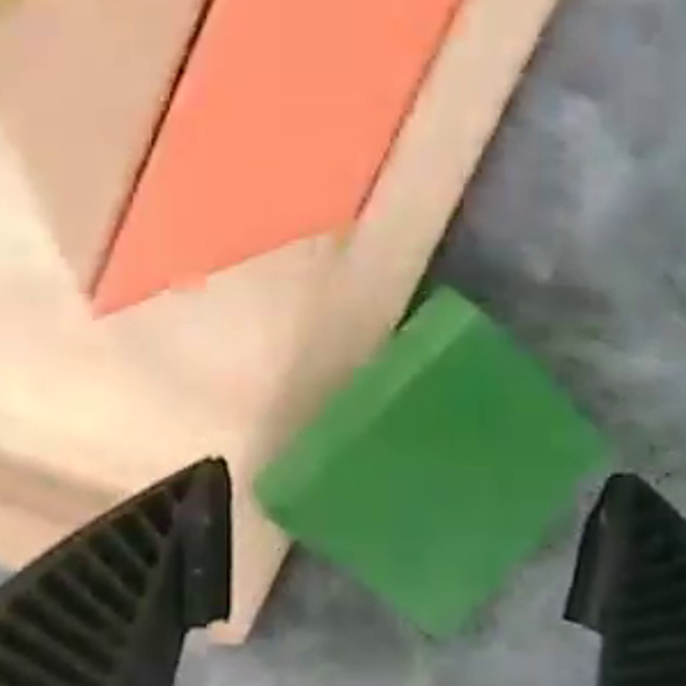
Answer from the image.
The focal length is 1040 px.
**Question:** Tell me if the green square is wider than 0.6 inches. Reply YES or NO.
**Answer:** YES.

**Question:** For this image, determine the depth of the green square. Measure in inches. Roughly is fine. Spell it out.
**Answer:** Five inches.

